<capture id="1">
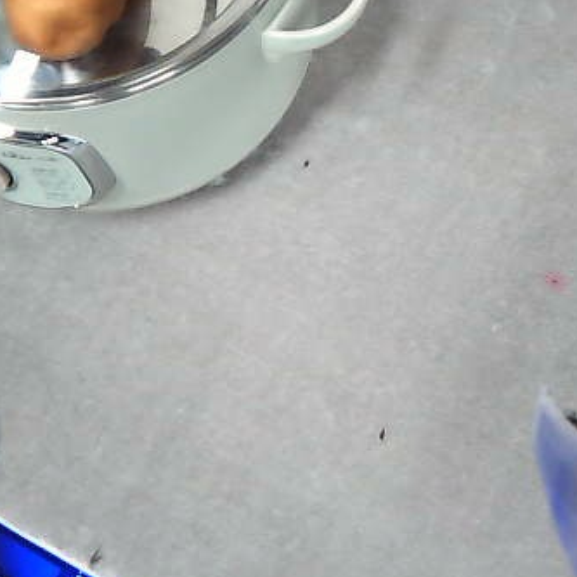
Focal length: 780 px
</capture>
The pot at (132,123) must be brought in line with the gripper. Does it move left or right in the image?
Right
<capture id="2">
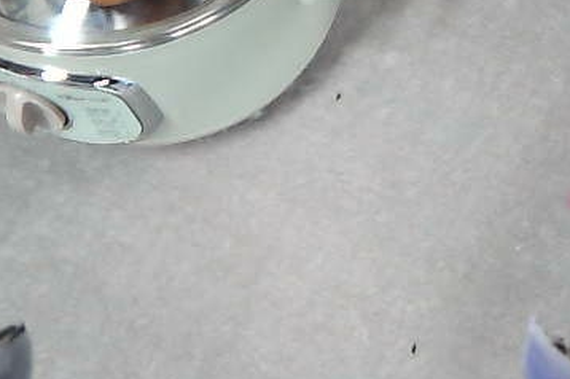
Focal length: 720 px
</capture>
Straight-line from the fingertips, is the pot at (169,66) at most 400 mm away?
Yes
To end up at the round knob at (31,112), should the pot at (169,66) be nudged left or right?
Left
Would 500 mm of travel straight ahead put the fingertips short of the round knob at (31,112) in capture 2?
No
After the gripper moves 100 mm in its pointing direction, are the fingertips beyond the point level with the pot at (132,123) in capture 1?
No
